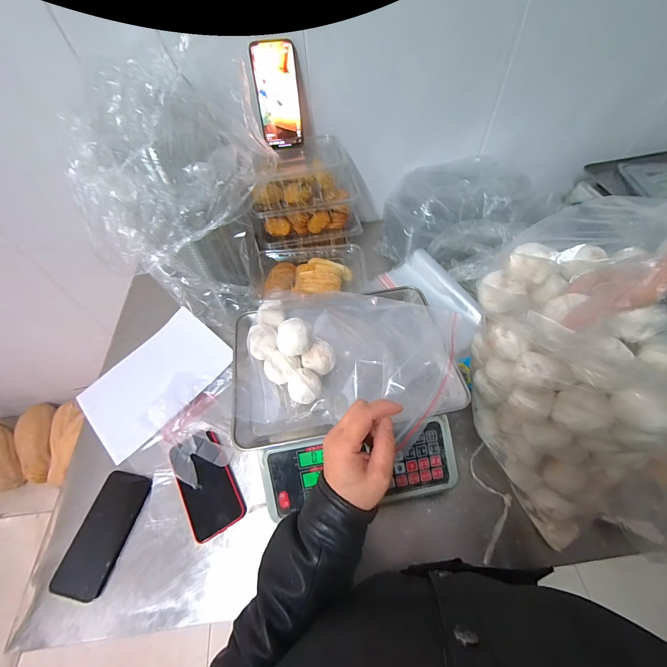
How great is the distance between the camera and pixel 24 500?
1.199m

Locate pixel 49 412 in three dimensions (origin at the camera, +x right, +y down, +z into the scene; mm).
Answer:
(-1140, 316, 1259)

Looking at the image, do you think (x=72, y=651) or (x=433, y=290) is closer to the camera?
(x=433, y=290)

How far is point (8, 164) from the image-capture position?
76.1cm

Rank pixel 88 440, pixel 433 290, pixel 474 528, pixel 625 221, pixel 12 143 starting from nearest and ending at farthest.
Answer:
pixel 625 221 → pixel 474 528 → pixel 88 440 → pixel 433 290 → pixel 12 143

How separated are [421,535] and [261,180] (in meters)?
0.578

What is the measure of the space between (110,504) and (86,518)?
3.5 cm

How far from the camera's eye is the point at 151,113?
0.426m

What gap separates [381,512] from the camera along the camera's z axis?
0.470 m

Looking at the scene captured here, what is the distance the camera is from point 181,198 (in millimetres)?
484

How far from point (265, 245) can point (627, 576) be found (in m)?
1.433

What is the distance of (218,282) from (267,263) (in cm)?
12.0

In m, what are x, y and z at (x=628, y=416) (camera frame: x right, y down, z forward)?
(0.290, 0.082, 0.308)

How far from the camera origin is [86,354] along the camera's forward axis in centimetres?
138.6

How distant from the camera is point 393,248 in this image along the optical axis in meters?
0.765

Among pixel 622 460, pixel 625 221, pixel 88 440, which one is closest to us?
pixel 625 221

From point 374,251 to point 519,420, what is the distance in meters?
0.530

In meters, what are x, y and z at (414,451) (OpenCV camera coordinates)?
(0.117, 0.170, 0.452)

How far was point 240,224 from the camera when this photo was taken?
2.035 ft

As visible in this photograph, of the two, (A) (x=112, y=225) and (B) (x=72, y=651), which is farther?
(B) (x=72, y=651)

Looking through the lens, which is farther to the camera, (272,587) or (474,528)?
(474,528)

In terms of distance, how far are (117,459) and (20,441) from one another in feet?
3.659

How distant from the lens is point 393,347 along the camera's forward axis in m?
0.434
